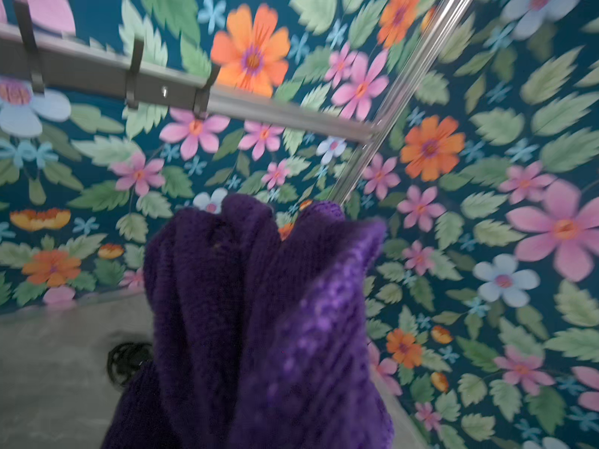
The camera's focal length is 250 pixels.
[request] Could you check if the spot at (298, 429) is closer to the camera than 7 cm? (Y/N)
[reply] Y
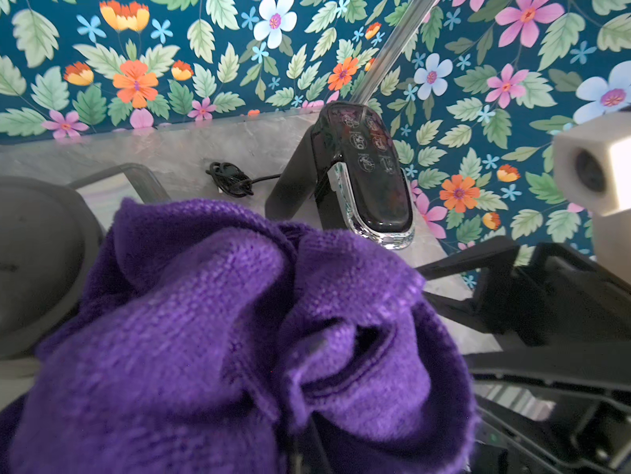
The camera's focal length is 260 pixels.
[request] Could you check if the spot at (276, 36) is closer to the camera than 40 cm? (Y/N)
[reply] N
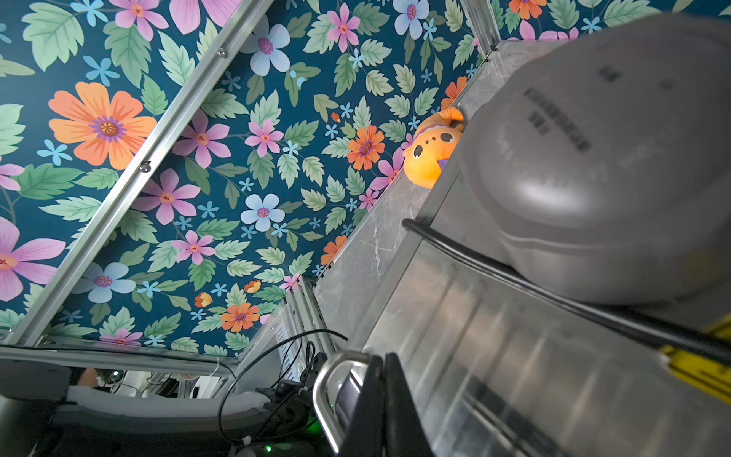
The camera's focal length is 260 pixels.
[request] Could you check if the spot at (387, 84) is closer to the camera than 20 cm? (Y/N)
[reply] N
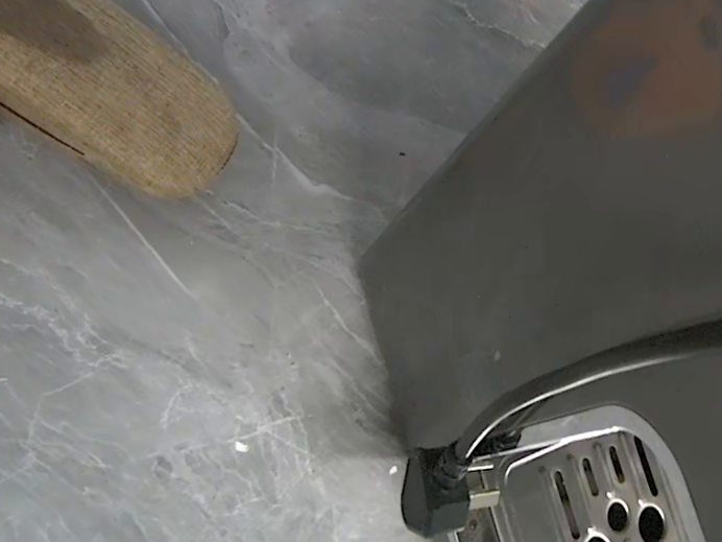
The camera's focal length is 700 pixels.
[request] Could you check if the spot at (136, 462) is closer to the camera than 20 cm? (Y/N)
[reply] N
